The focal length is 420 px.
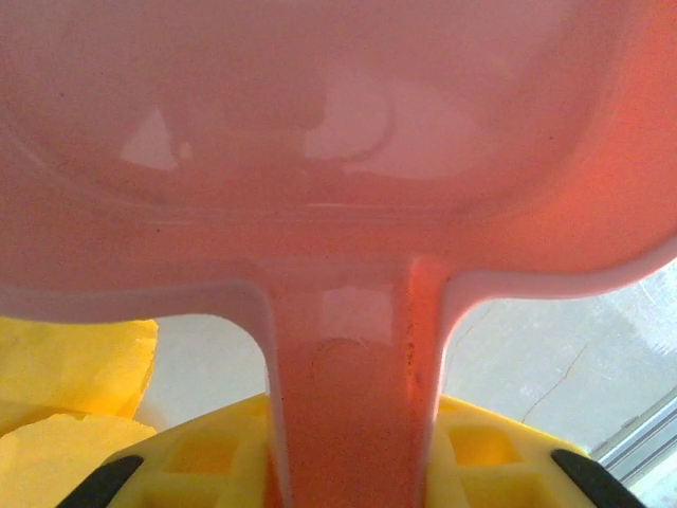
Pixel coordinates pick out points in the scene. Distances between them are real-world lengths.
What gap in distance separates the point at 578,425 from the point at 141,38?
238 millimetres

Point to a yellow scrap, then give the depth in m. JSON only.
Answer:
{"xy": [63, 370], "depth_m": 0.105}

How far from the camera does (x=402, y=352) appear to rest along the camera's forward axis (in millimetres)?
62

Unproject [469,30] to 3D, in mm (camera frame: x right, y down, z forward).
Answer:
(27, -46, 84)

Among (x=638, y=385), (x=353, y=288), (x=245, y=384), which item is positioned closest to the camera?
(x=353, y=288)

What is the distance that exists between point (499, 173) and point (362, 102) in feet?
0.110

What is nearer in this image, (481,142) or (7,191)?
(7,191)

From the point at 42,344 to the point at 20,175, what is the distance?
4.7cm

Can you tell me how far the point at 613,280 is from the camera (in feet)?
0.211

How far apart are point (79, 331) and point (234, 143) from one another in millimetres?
62

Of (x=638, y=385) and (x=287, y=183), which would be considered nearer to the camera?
(x=287, y=183)

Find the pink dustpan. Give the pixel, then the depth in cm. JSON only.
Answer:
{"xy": [339, 159], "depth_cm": 8.8}

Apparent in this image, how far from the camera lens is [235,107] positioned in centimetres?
8.3

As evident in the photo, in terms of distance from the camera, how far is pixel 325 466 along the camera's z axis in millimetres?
64

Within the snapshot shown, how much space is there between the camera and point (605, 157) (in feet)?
0.271

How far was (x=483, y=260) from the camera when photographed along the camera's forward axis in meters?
0.066

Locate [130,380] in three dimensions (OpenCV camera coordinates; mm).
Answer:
(-57, 35, 113)

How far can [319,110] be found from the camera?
0.281 ft

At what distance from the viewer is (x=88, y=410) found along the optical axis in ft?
0.368
